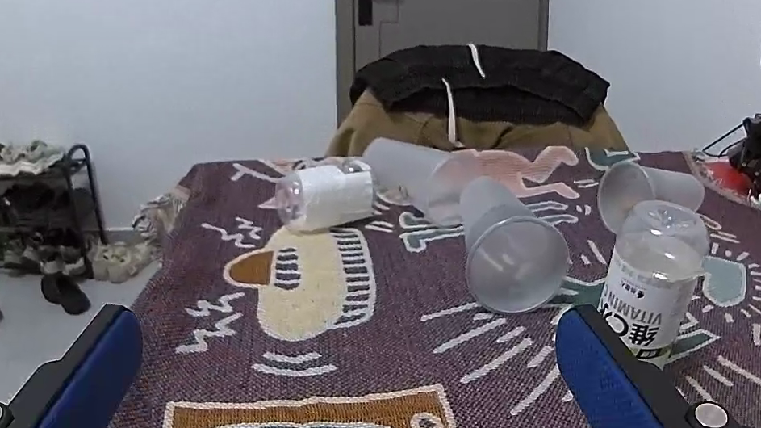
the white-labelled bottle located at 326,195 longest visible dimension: 4.7 inches.
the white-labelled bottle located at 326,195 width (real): 3.0 inches.
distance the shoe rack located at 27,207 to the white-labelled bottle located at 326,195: 67.3 inches.
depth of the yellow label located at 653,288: 9.7 inches.
